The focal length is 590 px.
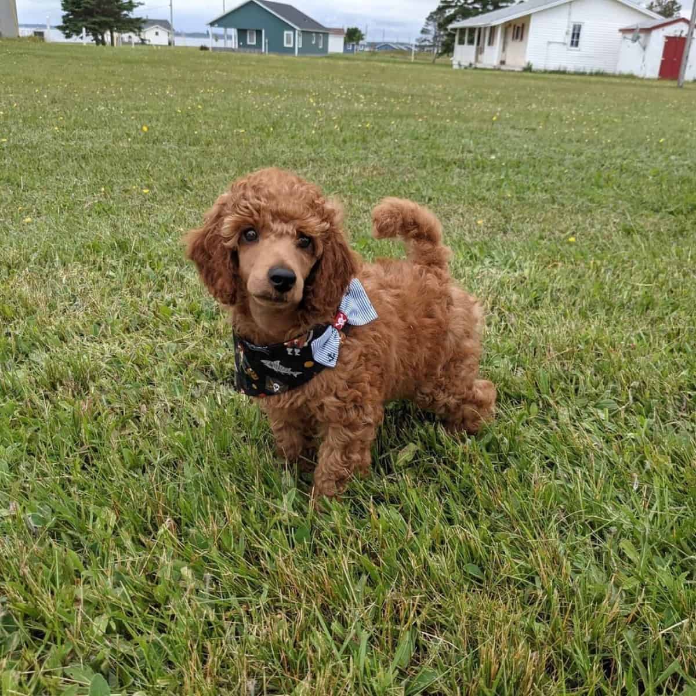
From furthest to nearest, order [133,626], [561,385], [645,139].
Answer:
[645,139]
[561,385]
[133,626]

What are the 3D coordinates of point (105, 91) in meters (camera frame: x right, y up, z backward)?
(-5.58, 5.90, -13.48)

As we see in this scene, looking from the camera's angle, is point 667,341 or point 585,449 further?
point 667,341

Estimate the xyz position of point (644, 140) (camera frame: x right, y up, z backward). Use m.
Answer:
(5.45, 3.82, -10.78)

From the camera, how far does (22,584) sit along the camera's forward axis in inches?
74.2

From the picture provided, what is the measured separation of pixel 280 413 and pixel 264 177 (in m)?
0.94

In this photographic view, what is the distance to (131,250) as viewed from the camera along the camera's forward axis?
15.1 feet

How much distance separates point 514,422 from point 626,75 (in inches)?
1751

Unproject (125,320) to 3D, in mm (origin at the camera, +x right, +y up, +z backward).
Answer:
(-1400, 173, -3689)

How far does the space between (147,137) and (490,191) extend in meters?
5.21

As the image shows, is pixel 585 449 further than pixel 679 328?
No

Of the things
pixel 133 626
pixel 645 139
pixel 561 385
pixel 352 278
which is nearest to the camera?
pixel 133 626

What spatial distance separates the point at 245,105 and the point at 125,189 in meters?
7.39

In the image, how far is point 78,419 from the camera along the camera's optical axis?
2721 millimetres

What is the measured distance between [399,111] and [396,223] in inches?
461

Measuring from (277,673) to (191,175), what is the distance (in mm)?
6218

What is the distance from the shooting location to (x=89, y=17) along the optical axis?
1989 inches

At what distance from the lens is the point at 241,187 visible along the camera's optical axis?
2.12 m

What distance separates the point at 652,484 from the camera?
234 centimetres

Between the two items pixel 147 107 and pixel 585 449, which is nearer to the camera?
pixel 585 449

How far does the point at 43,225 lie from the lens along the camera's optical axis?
5.00 m

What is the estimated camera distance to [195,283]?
414 cm

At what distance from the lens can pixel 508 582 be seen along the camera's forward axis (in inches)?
77.5
